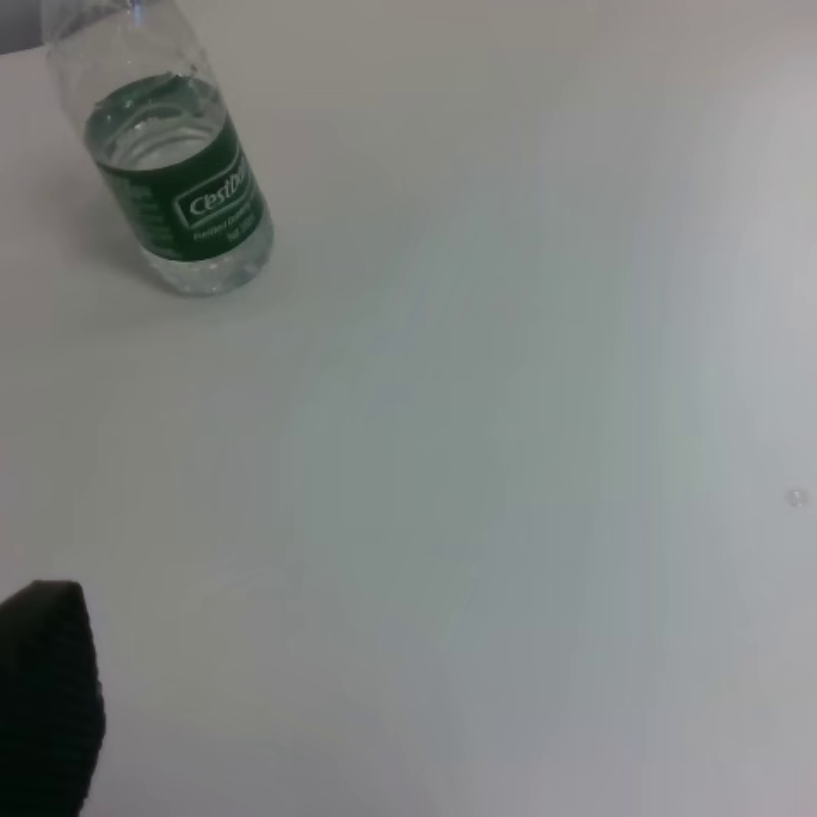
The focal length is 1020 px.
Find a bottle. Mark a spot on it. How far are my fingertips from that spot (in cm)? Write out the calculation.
Where the fingertips would meet: at (524, 678), depth ~ 12.0 cm
Bottle: at (172, 181), depth ~ 41.8 cm
Ahead = object depth - fingertip depth = 41.8 - 12.0 = 29.8 cm
Right of the fingertips ~ -13.1 cm
Down from the fingertips ~ -12.5 cm
Distance = sqrt(ahead**2 + right**2 + down**2) = sqrt(29.8**2 + (-13.1)**2 + (-12.5)**2) = 34.9 cm
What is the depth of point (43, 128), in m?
0.562
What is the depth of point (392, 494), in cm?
40.7
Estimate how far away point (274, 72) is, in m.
0.577
